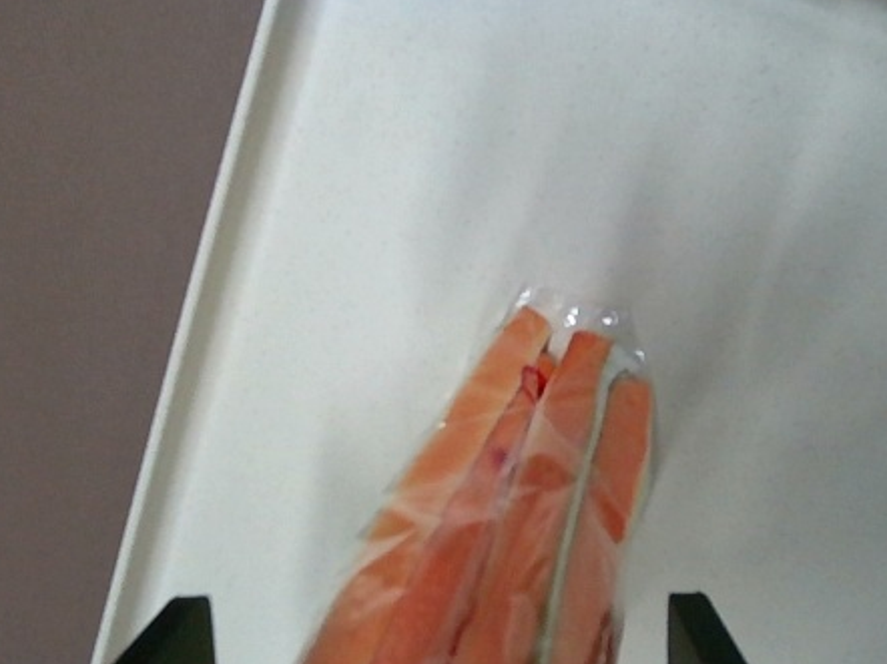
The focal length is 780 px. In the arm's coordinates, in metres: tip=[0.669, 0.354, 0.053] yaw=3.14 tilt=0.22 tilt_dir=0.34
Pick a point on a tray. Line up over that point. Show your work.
Tray: at (849, 253)
Where the gripper would land: (447, 601)
Offset right in the picture ~ 0.083 m
Offset up in the picture ~ 0.063 m
Picture right, in the arm's axes = (cos(yaw), sin(yaw)) = (cos(3.14), sin(3.14)) = (-1.000, 0.002)
Picture up, in the arm's axes = (-sin(yaw), cos(yaw)) = (-0.002, -1.000)
Move = offset right * picture right + offset up * picture up = 0.083 * (-1.000, 0.002) + 0.063 * (-0.002, -1.000) = (-0.083, -0.063) m
New position = tip + move = (0.669, 0.354) + (-0.083, -0.063) = (0.586, 0.291) m
Length of the move = sqrt((-0.083)**2 + (-0.063)**2) = 0.104 m
Lined up before moving (within 0.02 m)? 0.104 >= 0.02, so no
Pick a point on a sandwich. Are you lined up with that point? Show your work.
Sandwich: at (498, 608)
Where the gripper would land: (447, 601)
Offset right in the picture ~ 0.016 m
Offset up in the picture ~ 0.014 m
Picture right, in the arm's axes = (cos(yaw), sin(yaw)) = (cos(3.14), sin(3.14)) = (-1.000, 0.002)
Picture up, in the arm's axes = (-sin(yaw), cos(yaw)) = (-0.002, -1.000)
Move = offset right * picture right + offset up * picture up = 0.016 * (-1.000, 0.002) + 0.014 * (-0.002, -1.000) = (-0.016, -0.014) m
New position = tip + move = (0.669, 0.354) + (-0.016, -0.014) = (0.653, 0.340) m
Length of the move = sqrt((-0.016)**2 + (-0.014)**2) = 0.021 m
Lined up (within 0.02 m)? 0.021 >= 0.02, so no
